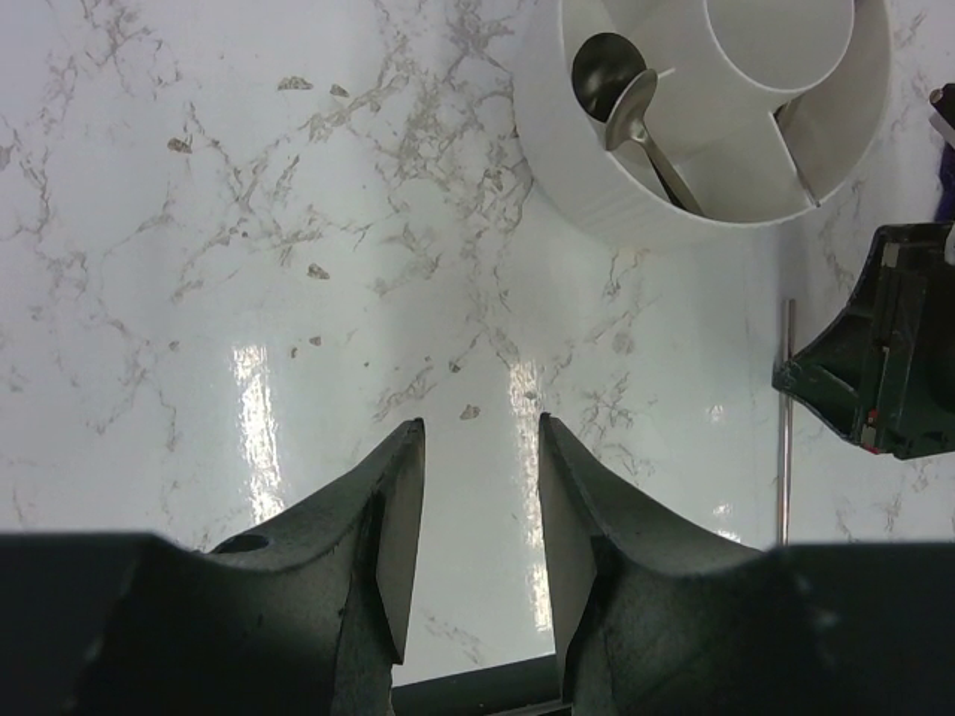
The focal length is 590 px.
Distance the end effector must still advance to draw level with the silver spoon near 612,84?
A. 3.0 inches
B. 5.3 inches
B.
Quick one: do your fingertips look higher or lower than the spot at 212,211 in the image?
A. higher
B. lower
B.
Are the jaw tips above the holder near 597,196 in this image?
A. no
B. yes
A.
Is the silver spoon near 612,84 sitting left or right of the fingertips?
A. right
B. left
A.
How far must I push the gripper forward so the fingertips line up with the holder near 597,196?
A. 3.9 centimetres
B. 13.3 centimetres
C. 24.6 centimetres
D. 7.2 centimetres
B.
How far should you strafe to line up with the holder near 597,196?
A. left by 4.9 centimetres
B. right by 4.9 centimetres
B.
